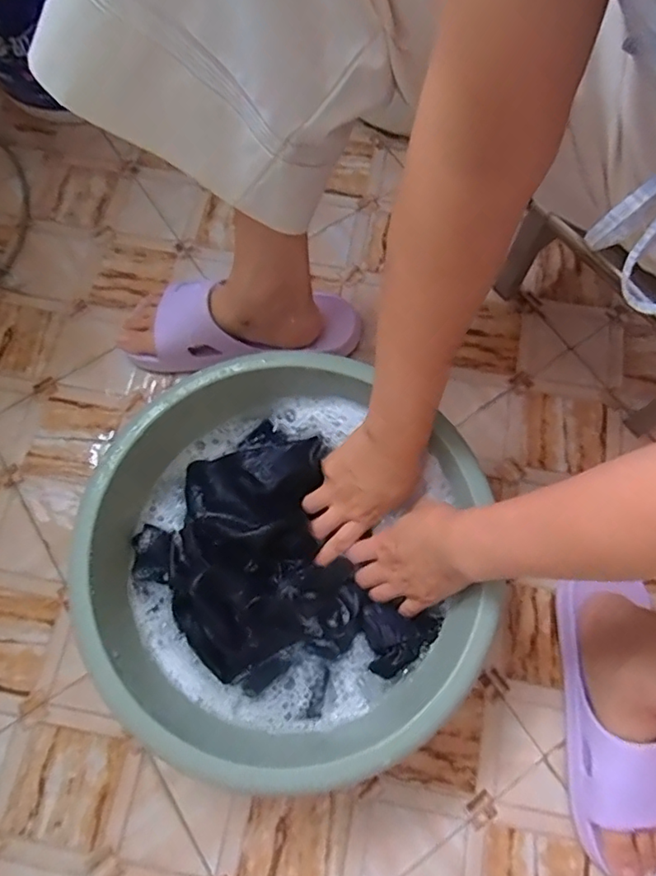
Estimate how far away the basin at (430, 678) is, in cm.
51.0
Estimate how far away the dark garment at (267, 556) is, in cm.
48.9
